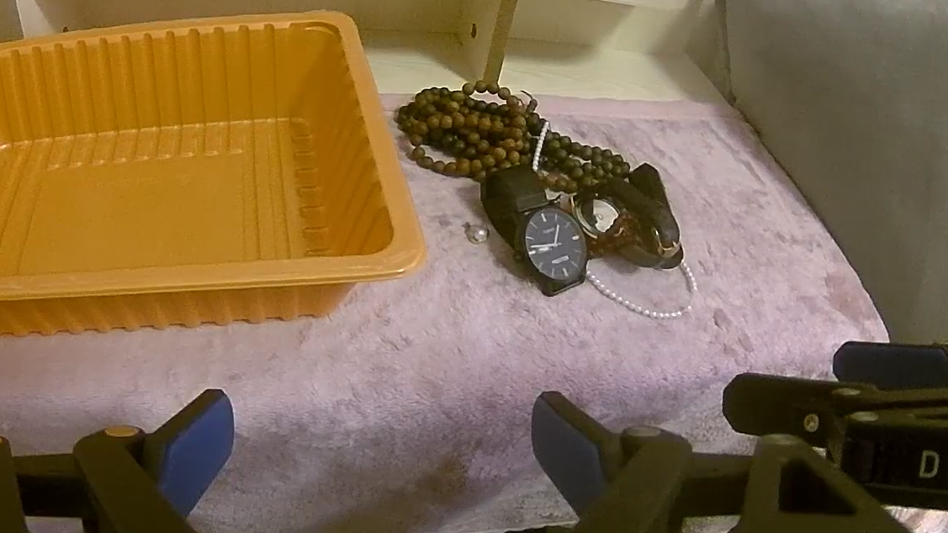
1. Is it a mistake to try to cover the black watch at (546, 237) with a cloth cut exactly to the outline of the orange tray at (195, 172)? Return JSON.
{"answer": "no"}
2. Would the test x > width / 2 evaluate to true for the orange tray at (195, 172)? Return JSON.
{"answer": "no"}
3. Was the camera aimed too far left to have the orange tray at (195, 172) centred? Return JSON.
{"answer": "no"}
